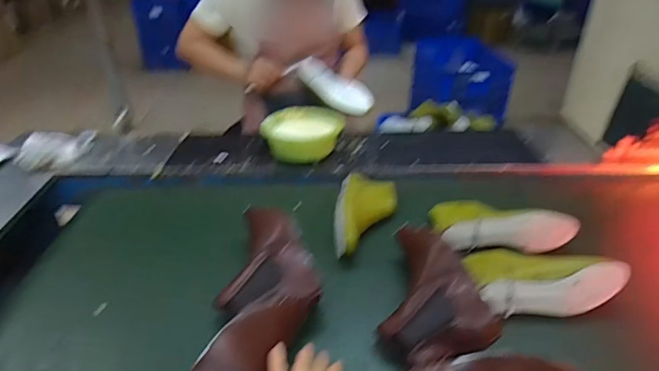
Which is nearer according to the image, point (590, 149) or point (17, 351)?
point (17, 351)

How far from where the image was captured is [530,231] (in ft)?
2.690

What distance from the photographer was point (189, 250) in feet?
2.775

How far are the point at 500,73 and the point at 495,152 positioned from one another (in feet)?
5.210

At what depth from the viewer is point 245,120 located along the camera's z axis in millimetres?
1358

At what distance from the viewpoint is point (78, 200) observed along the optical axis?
3.400 feet

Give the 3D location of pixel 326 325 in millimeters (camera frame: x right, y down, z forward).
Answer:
(-5, 220, 701)

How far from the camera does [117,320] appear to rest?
0.727 meters

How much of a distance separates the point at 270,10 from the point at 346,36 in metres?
0.226

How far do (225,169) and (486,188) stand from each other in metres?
0.604

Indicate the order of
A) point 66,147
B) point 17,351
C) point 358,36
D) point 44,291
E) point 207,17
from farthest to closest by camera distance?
1. point 358,36
2. point 207,17
3. point 66,147
4. point 44,291
5. point 17,351

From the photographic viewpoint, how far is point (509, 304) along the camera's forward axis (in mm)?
695

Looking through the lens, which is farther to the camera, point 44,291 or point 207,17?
point 207,17

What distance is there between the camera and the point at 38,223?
113.9cm

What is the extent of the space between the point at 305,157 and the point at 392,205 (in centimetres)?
25.9

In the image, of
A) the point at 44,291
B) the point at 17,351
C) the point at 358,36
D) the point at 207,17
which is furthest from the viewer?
the point at 358,36

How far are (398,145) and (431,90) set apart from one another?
141.7 cm

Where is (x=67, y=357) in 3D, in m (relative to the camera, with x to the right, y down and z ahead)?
(-0.389, 0.255, 0.661)

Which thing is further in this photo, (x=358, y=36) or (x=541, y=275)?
(x=358, y=36)

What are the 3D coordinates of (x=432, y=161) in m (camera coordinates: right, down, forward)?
(0.247, -0.056, 1.066)

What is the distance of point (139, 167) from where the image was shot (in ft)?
3.503

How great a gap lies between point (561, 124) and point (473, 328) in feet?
2.832

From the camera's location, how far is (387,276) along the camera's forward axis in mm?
808
